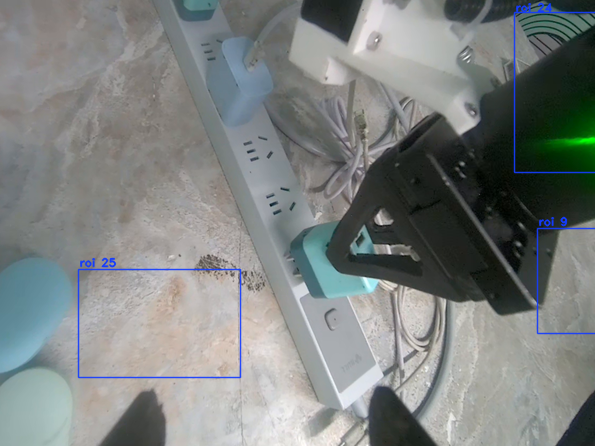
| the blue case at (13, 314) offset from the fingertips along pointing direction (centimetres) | 8.4 |
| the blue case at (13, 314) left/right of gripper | left |
